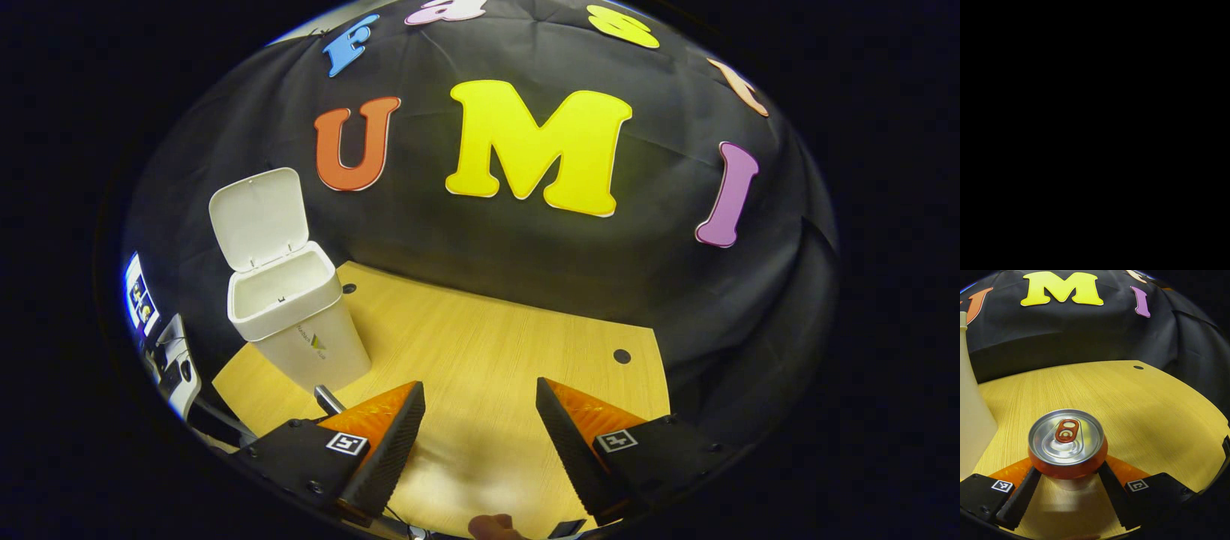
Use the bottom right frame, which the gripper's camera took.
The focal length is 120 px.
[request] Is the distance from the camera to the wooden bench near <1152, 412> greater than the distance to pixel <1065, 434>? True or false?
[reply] True.
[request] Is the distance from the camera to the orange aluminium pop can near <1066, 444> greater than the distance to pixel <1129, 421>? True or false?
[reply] False.
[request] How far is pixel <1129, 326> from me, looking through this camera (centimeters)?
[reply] It's roughly 46.2 centimeters from the lens.
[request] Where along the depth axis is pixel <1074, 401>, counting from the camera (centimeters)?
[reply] Approximately 29.1 centimeters.
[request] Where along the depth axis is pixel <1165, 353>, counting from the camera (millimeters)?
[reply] I'd say 642 millimeters.
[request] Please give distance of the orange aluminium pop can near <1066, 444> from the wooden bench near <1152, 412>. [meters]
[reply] Somewhere around 0.253 meters.
